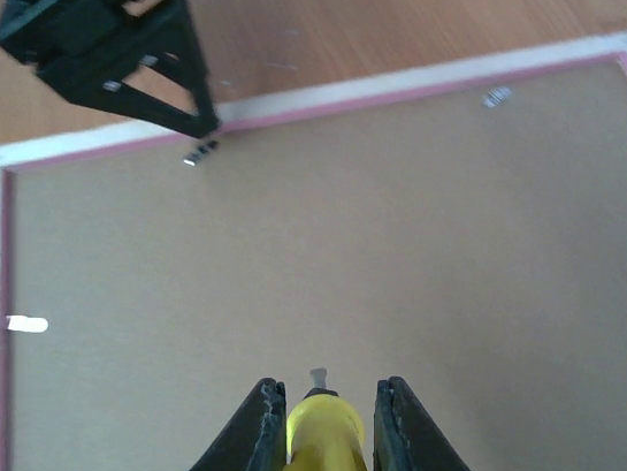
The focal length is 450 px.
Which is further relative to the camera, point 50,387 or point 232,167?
point 232,167

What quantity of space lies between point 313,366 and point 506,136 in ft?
0.635

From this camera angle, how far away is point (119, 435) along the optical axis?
0.232m

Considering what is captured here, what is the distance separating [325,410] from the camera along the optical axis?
4.00 inches

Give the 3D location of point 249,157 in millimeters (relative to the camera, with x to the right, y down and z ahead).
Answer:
(-41, -50, 291)

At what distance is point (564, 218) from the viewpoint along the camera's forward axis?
0.273m

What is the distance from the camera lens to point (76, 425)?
235 mm

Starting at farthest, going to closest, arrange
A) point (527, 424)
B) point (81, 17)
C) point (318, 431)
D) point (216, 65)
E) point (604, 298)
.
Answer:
point (216, 65), point (604, 298), point (527, 424), point (81, 17), point (318, 431)

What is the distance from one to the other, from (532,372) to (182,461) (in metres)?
0.191

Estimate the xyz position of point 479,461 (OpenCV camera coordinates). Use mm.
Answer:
(85, 115, 225)

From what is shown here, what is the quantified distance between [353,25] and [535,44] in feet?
0.434

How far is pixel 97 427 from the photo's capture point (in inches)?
9.22

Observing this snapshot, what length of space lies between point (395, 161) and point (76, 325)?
0.213m

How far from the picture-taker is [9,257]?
270 millimetres

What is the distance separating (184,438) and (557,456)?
193 millimetres

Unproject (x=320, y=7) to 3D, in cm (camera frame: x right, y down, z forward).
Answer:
(0.5, -17.0, 33.8)

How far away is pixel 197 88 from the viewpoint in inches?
8.98

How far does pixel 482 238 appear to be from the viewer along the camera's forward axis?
0.882 ft

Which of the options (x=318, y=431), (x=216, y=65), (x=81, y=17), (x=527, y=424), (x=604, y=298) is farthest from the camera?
(x=216, y=65)

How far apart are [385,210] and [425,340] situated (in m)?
0.081

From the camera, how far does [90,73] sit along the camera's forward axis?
0.194 metres

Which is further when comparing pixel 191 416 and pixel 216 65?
pixel 216 65

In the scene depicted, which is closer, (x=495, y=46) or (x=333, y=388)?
(x=333, y=388)
